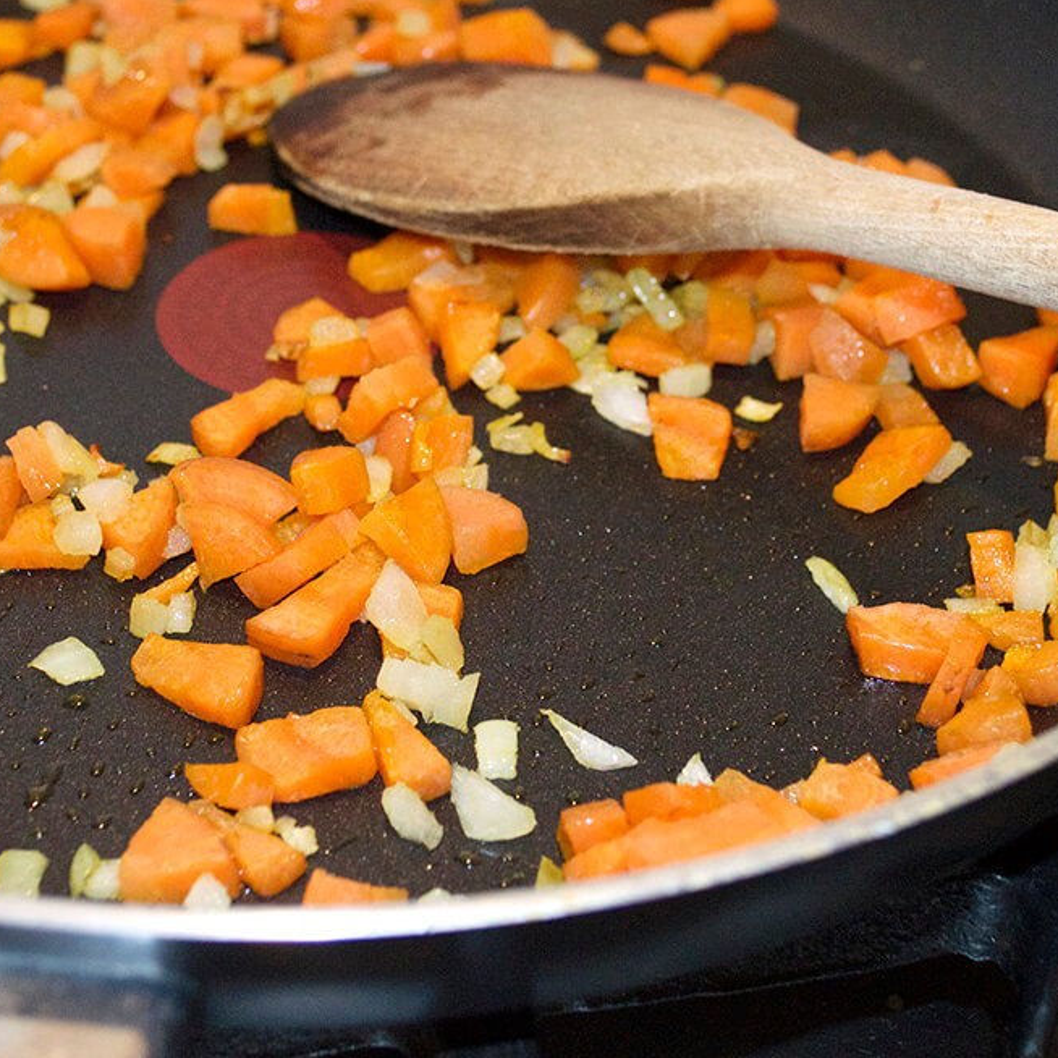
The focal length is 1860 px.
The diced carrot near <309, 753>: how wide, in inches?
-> 0.5 in
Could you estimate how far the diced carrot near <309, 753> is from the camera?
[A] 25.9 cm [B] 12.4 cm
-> [A] 25.9 cm
